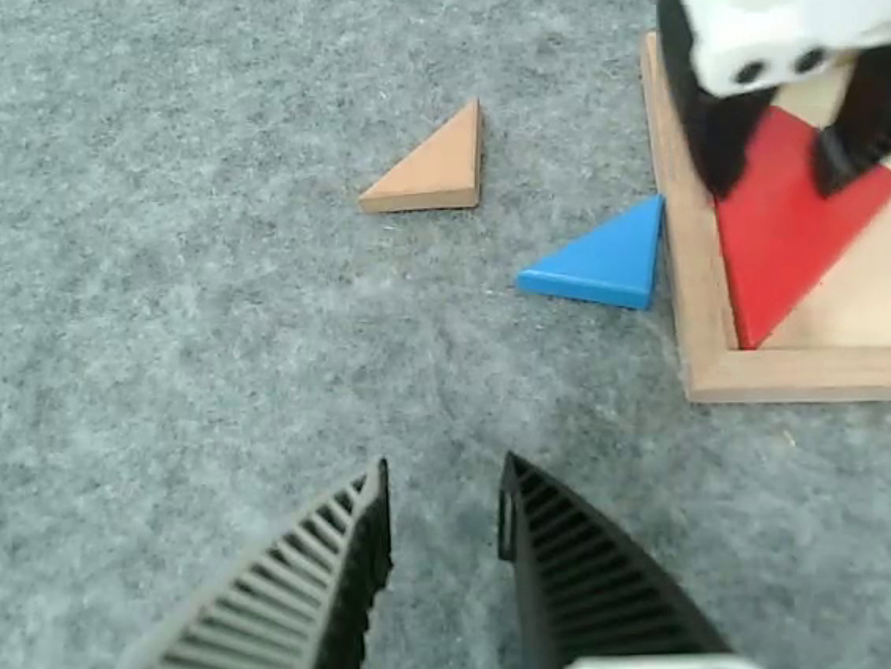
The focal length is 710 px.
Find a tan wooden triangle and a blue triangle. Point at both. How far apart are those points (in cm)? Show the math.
Tan wooden triangle: pixel (437, 175), depth ≈ 20.3 cm
Blue triangle: pixel (601, 264), depth ≈ 18.7 cm
Gap in the image plane ≈ 5.2 cm
Depth gap = 20.3 - 18.7 = 1.6 cm
Straight-line distance = √(gap in the image plane² + depth gap²) = √(5.2² + 1.6²) = 5.4 cm
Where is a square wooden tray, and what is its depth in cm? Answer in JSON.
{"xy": [846, 376], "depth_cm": 16.9}
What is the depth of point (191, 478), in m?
0.180
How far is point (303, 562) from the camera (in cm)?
10.1
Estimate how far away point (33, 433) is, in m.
0.189
